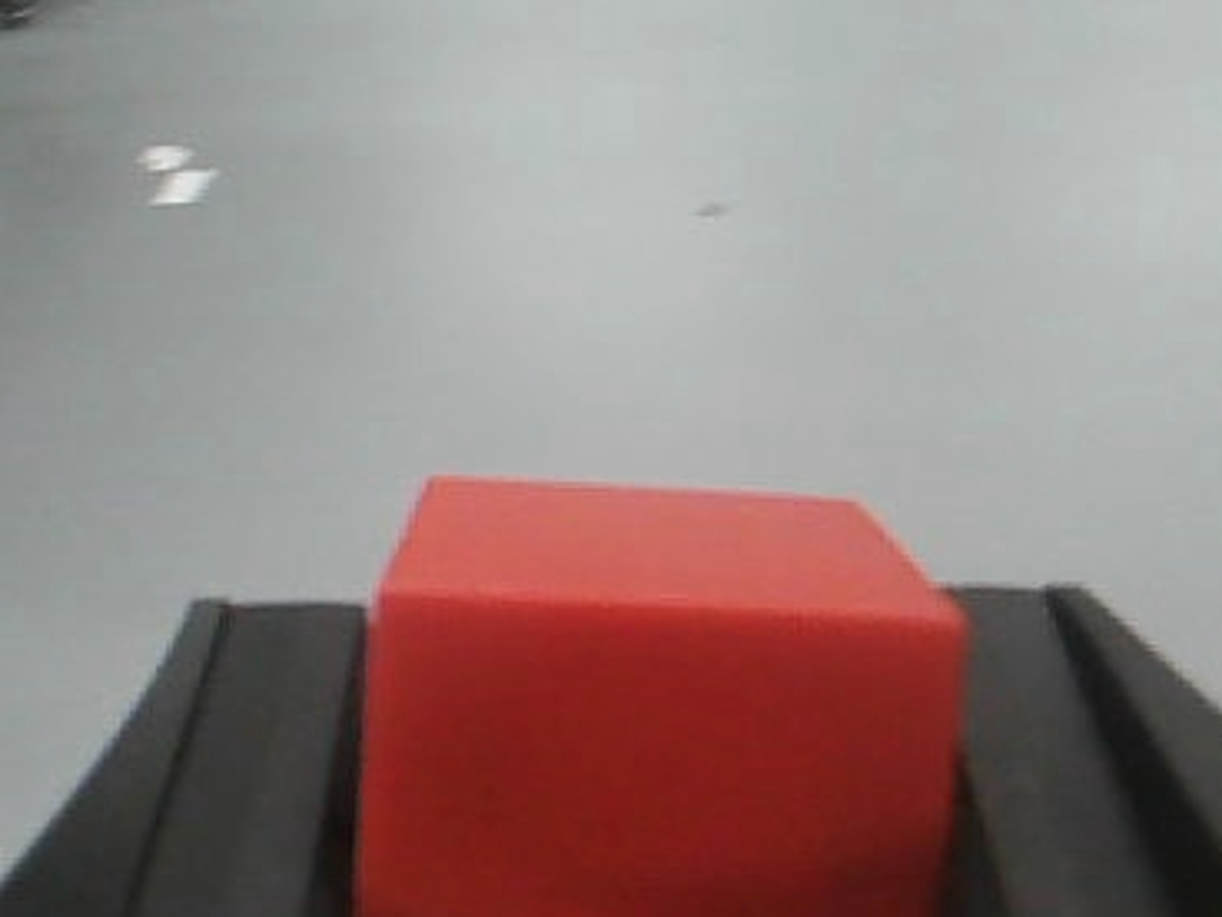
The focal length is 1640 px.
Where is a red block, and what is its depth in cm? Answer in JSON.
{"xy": [659, 762], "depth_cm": 9.8}
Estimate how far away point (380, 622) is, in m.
0.098
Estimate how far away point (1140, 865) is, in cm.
9.0
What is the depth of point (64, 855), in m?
0.093
